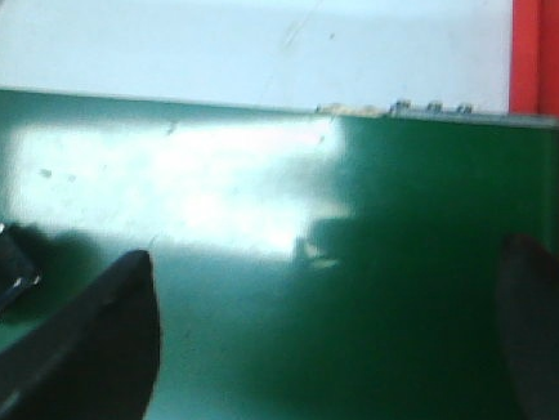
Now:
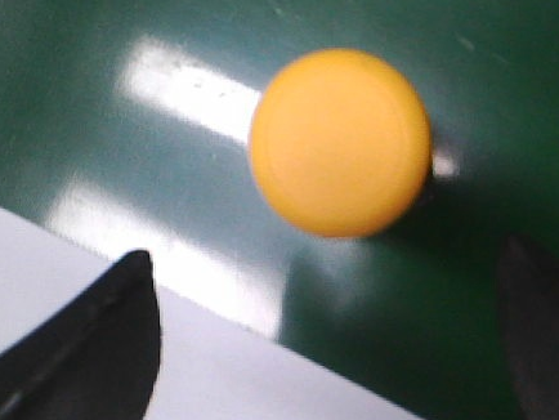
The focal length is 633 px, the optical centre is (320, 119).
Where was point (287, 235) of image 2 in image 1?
hidden
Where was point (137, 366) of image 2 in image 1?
on the gripper
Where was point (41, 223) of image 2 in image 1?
out of view
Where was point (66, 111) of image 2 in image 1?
out of view
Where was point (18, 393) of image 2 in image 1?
on the gripper
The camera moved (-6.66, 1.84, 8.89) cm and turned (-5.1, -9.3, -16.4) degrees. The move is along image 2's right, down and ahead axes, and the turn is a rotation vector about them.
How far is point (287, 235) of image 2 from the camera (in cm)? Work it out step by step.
In image 1: hidden, so can't triangulate
Depth ≈ 20.3 cm
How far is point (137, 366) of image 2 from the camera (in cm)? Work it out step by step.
In image 1: it moves with the camera, so can't triangulate
Depth ≈ 10.3 cm
